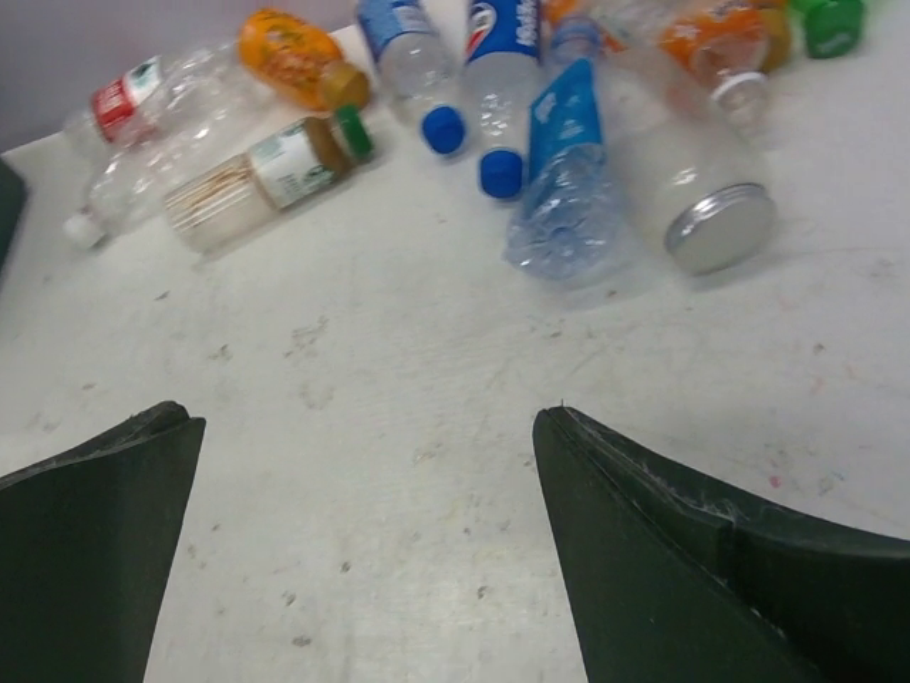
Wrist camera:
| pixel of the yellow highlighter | not in the image |
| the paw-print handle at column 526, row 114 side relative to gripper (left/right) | not in view |
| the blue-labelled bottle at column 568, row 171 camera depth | 33.9cm |
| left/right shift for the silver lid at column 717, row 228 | 17.7cm to the right |
